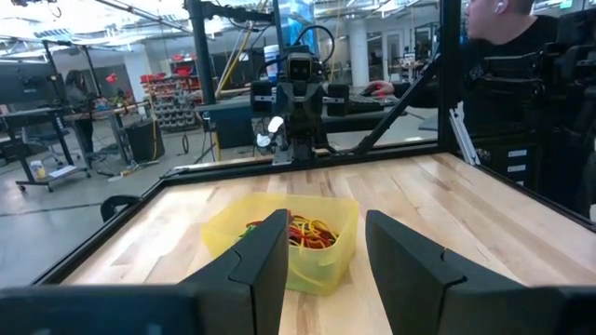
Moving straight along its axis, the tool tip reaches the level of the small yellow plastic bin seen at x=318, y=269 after 13.2cm.
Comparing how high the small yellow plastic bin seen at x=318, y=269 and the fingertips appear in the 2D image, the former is lower.
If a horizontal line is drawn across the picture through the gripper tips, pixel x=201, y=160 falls above it.
